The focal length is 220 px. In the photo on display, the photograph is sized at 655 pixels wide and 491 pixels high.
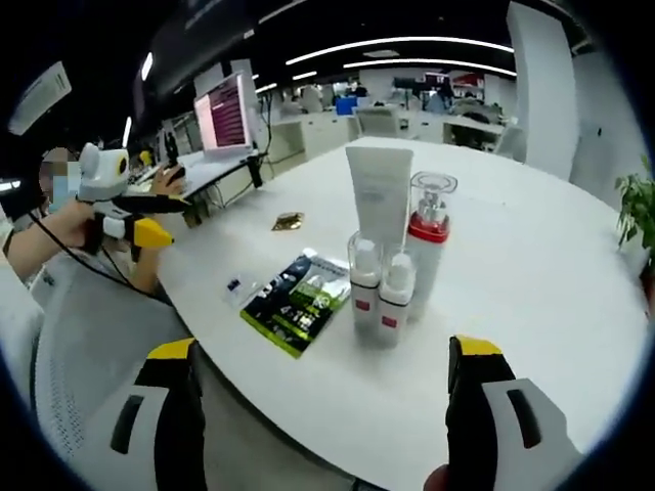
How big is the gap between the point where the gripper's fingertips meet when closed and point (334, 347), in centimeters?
12.1

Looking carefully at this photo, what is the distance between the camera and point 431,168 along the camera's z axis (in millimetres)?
623

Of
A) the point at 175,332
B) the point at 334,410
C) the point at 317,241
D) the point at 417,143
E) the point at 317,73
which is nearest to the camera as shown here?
the point at 334,410

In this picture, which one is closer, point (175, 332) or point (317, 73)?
point (175, 332)

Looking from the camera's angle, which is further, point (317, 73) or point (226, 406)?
point (317, 73)

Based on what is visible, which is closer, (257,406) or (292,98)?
(257,406)

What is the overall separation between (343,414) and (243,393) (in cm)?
11.5

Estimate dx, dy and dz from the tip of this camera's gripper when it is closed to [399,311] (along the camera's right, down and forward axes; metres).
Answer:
(0.055, 0.001, 0.048)

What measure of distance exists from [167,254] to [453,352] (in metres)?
0.61

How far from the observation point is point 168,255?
45.8cm

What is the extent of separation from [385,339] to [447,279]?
140 mm

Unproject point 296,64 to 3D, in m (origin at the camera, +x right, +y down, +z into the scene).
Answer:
(-0.689, -4.596, 4.022)

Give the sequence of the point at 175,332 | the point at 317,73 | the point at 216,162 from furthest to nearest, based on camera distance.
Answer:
1. the point at 317,73
2. the point at 216,162
3. the point at 175,332

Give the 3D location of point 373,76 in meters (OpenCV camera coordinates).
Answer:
(1.231, -4.259, 4.077)

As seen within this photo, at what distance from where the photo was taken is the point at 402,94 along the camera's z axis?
4.03 m

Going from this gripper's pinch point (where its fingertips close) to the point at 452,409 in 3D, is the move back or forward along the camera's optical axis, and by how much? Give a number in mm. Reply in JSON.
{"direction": "back", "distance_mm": 73}

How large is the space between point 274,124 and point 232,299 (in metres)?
3.50

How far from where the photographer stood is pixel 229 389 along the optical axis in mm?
206

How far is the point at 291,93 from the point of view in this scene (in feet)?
14.64

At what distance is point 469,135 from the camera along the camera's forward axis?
2132 millimetres

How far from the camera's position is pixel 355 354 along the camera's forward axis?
0.723ft

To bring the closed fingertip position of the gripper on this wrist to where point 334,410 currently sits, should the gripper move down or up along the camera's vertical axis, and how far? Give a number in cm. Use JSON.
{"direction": "down", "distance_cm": 10.8}

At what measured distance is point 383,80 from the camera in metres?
4.04

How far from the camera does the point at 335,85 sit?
4436 mm

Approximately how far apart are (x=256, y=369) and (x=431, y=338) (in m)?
0.21

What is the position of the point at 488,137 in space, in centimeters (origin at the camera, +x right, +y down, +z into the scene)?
(219.7, -145.7, 198.8)

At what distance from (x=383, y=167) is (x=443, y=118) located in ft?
8.79
